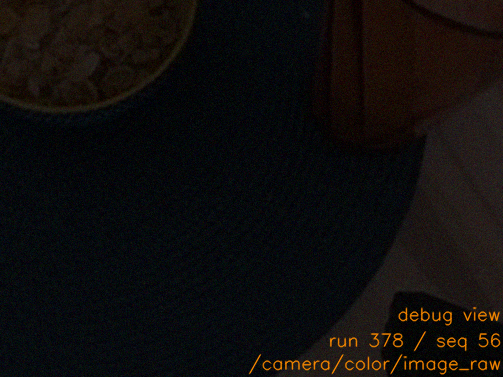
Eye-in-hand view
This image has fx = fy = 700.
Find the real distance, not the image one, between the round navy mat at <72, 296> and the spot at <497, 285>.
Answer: 206mm
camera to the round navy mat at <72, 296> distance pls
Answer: 333mm
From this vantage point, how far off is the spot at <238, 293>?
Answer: 345mm
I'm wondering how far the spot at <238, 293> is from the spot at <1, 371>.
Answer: 120mm
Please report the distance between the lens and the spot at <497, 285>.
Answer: 367mm
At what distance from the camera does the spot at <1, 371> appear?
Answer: 318mm
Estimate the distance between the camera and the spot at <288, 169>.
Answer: 366mm
